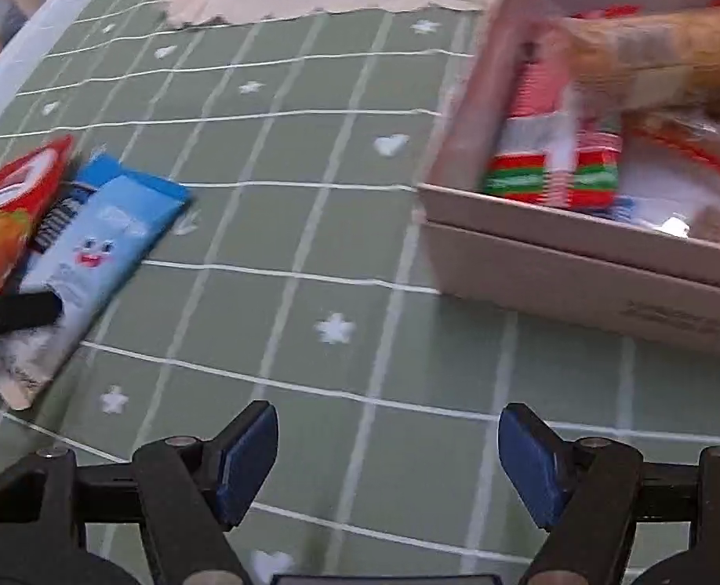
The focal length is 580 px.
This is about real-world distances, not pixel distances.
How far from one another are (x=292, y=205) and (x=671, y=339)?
0.587 ft

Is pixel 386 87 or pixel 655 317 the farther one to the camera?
pixel 386 87

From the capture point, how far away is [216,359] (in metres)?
0.247

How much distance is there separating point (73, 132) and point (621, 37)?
348mm

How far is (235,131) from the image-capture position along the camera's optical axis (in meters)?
0.317

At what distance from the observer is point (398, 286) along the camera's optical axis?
24.2 cm

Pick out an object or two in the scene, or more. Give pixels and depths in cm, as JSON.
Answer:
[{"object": "pink box", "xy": [694, 249], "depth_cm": 14.9}, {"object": "long brown roll", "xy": [718, 49], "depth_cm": 19.2}]

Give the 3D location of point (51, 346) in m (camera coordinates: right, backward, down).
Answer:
(-0.155, -0.265, 0.028)

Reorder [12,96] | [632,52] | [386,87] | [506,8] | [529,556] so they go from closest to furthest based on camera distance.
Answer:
[529,556], [632,52], [506,8], [386,87], [12,96]

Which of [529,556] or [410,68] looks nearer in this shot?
[529,556]

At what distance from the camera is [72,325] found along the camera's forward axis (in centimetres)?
26.9

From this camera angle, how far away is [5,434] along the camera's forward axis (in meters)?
0.257

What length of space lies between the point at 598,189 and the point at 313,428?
0.145 m

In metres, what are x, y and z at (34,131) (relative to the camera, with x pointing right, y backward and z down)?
(-0.251, -0.387, -0.121)

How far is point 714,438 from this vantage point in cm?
17.8

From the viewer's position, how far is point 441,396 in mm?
215

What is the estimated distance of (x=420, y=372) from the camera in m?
0.221

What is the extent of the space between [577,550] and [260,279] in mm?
214
